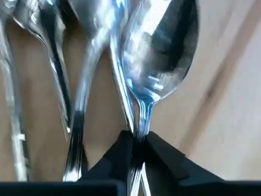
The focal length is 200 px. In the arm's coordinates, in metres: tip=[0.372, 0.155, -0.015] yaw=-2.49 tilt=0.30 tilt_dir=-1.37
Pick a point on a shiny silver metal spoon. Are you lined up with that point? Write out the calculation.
Shiny silver metal spoon: at (159, 57)
Where the gripper would land: (139, 141)
Gap right in the image ≈ 0.008 m
Gap up in the image ≈ 0.045 m
Image right, in the arm's axes = (cos(yaw), sin(yaw)) = (cos(-2.49), sin(-2.49)) = (-0.795, -0.606)
Image up, in the arm's axes = (-sin(yaw), cos(yaw)) = (0.606, -0.795)
Move = gap right × image right + gap up × image up = 0.008 × (-0.795, -0.606) + 0.045 × (0.606, -0.795) = (0.021, -0.041) m
Target = tip + move = (0.372, 0.155) + (0.021, -0.041) = (0.393, 0.114) m
Length of the move = √(0.021² + (-0.041)²) = 0.046 m
Lined up (within 0.02 m)? 0.046 ≥ 0.02, so no
